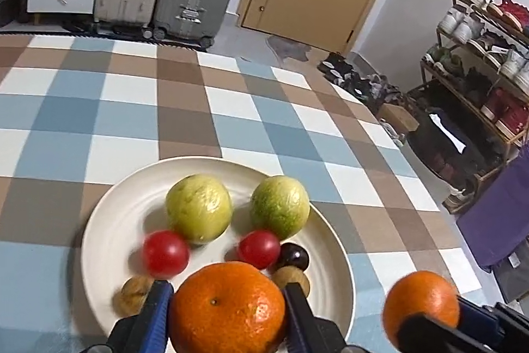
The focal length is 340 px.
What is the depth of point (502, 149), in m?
1.11
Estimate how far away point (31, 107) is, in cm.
30.3
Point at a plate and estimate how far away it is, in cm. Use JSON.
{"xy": [131, 211], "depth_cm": 24.5}
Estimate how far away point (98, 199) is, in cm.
25.6
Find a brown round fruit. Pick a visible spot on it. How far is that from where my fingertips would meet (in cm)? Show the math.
Where the fingertips would meet: pixel (226, 290), depth ≈ 13.1 cm
Brown round fruit: pixel (289, 273), depth ≈ 22.8 cm
Forward = object depth - fingertip depth = 22.8 - 13.1 = 9.7 cm
Right of the fingertips ≈ 4.4 cm
Down from the fingertips ≈ 1.5 cm
Straight-line distance = √(forward² + right² + down²) = √(9.7² + 4.4² + 1.5²) = 10.8 cm
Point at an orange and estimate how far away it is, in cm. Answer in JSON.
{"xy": [228, 310], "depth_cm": 10.0}
